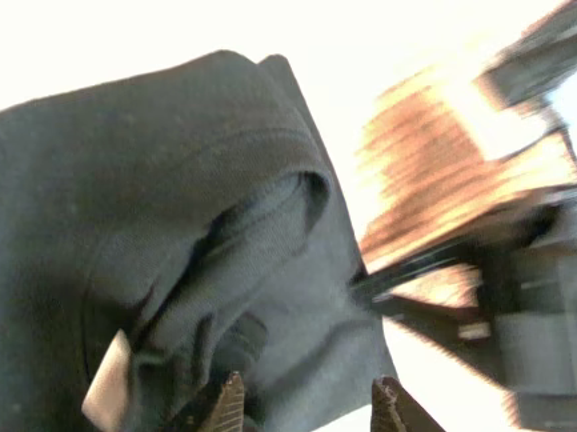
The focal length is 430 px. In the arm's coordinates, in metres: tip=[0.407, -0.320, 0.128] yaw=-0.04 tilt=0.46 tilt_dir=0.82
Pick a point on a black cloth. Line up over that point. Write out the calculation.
Black cloth: pixel (31, 234)
Going straight down, the gripper lands at: (230, 282)
Error right in the picture ≈ -0.083 m
Error up in the picture ≈ 0.026 m
Picture right, in the arm's axes = (cos(yaw), sin(yaw)) = (cos(-0.04), sin(-0.04)) = (0.999, -0.040)
Picture up, in the arm's axes = (-sin(yaw), cos(yaw)) = (0.040, 0.999)
Move = error right × picture right + error up × picture up = -0.083 × (0.999, -0.040) + 0.026 × (0.040, 0.999) = (-0.082, 0.029) m
Target = tip + move = (0.407, -0.320) + (-0.082, 0.029) = (0.325, -0.291) m
Length of the move = √((-0.082)² + 0.029²) = 0.087 m
Lined up before the move (within 0.02 m)? 0.087 ≥ 0.02, so no
